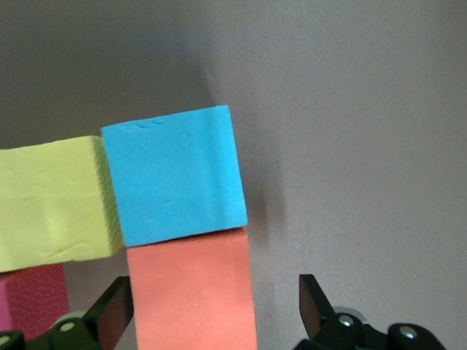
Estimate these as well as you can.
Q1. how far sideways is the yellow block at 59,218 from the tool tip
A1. Just about 73 mm left.

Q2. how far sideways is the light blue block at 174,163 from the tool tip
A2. Just about 18 mm left.

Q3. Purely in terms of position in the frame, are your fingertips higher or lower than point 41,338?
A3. In the frame, the fingertips appear higher than point 41,338.

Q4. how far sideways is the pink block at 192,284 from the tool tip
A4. Just about 10 mm left.

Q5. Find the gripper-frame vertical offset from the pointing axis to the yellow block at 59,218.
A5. 43 mm up relative to the gripper axis.

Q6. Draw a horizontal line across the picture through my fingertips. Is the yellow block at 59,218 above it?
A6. Yes.

